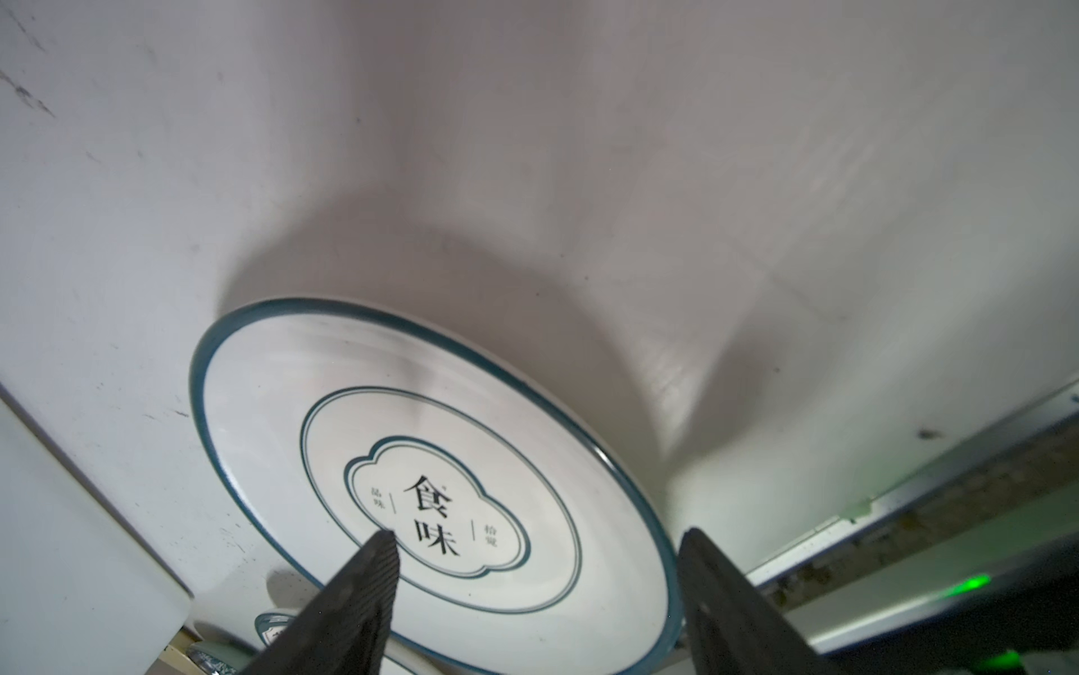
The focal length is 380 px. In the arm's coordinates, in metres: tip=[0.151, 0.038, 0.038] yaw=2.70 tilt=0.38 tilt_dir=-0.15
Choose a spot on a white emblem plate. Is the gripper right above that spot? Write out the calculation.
White emblem plate: pixel (409, 409)
Going straight down, the gripper lands at: (559, 477)
Error right in the picture: about -0.050 m
Error up in the picture: about 0.010 m
Picture right, in the arm's axes = (cos(yaw), sin(yaw)) = (cos(2.70), sin(2.70)) = (-0.904, 0.427)
Picture up, in the arm's axes = (-sin(yaw), cos(yaw)) = (-0.427, -0.904)
Move = error right * picture right + error up * picture up = -0.050 * (-0.904, 0.427) + 0.010 * (-0.427, -0.904) = (0.041, -0.030) m
New position = tip + move = (0.151, 0.038) + (0.041, -0.030) = (0.192, 0.008) m
Distance to move = sqrt(0.041^2 + (-0.030)^2) = 0.051 m
Lined up (within 0.02 m)? 0.051 >= 0.02, so no
